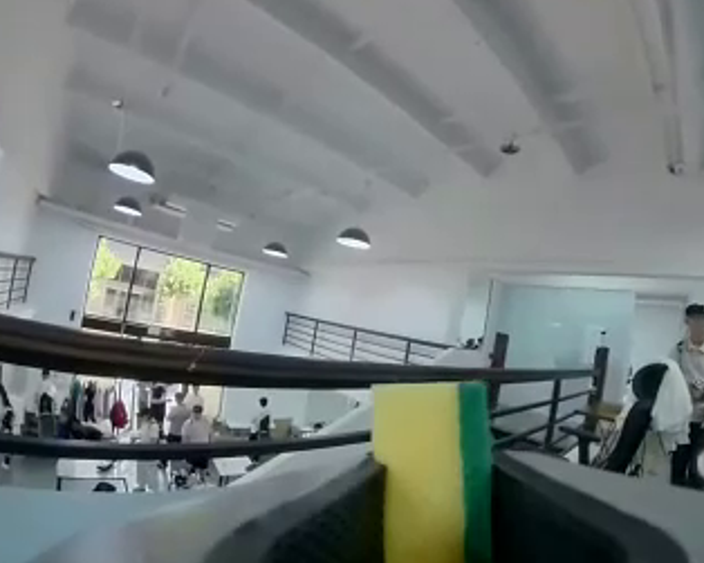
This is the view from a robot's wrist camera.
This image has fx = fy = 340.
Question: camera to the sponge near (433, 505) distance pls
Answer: 90 mm

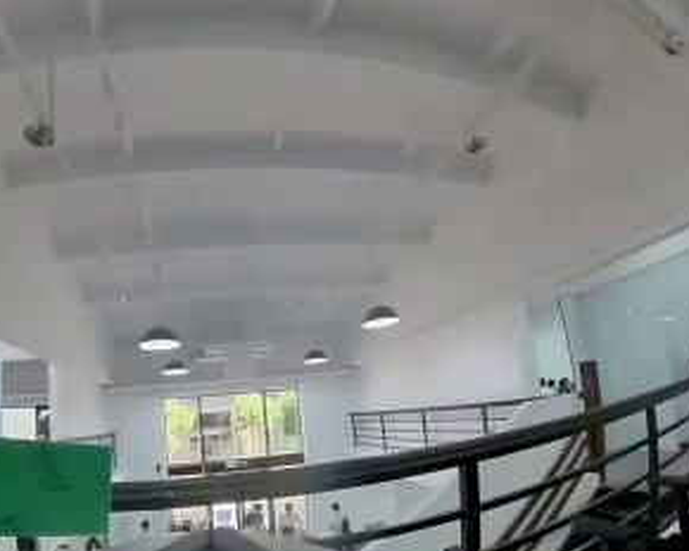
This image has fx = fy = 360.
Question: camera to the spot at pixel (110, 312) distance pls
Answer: 5212 mm

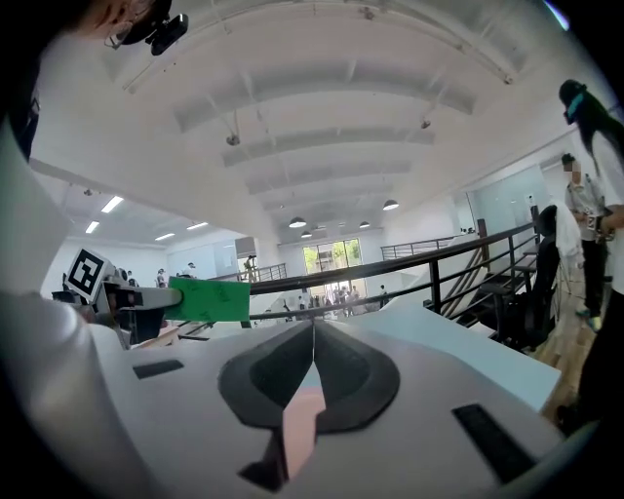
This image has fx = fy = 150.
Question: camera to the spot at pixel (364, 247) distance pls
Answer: 7144 mm

